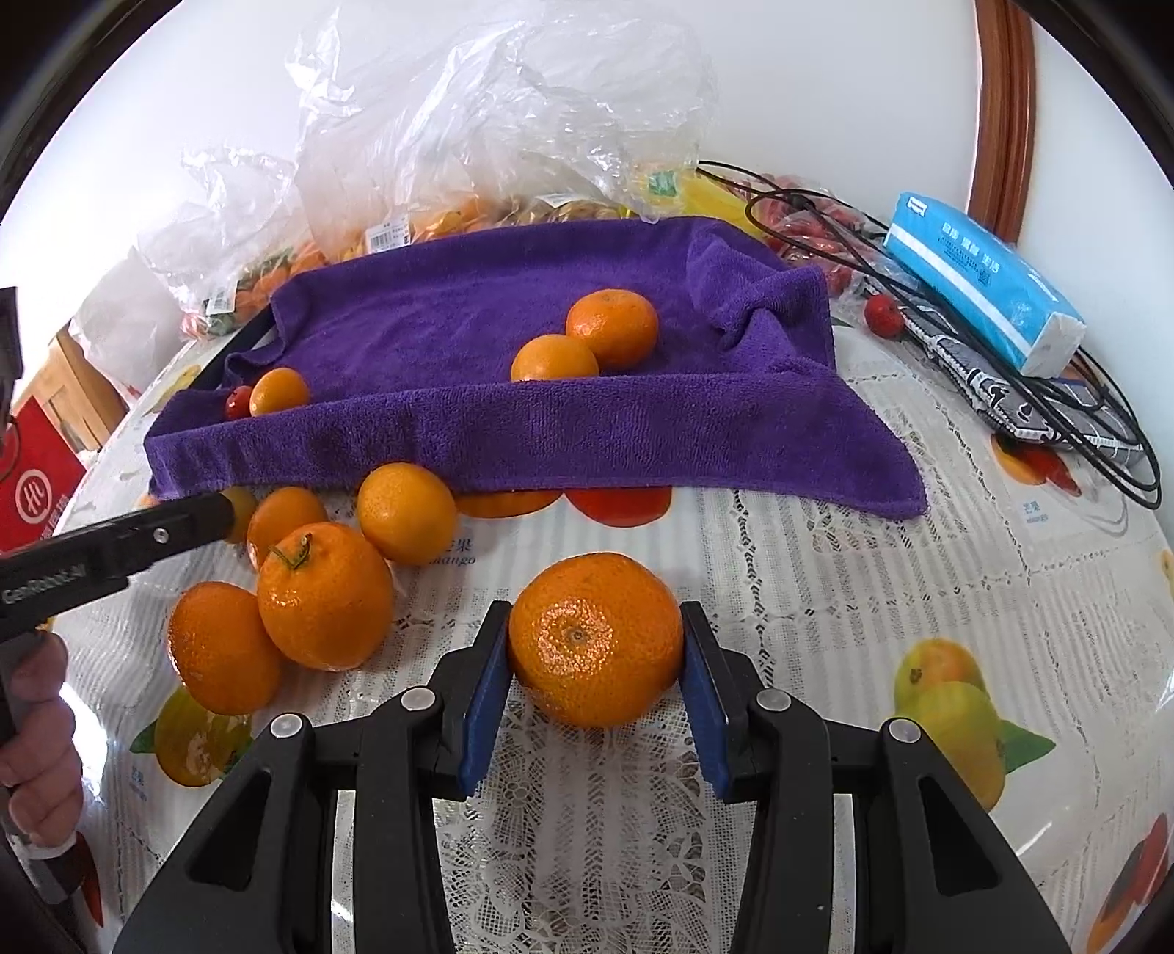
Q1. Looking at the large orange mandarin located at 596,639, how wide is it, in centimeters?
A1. 4.0 cm

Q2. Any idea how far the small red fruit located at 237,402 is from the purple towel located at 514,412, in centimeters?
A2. 18.2 cm

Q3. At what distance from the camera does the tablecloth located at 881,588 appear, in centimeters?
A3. 12.6 cm

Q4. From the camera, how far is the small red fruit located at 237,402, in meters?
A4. 0.190 m

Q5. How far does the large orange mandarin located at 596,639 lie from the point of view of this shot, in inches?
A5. 3.6 in

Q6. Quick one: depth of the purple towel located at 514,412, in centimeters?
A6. 14.4 cm

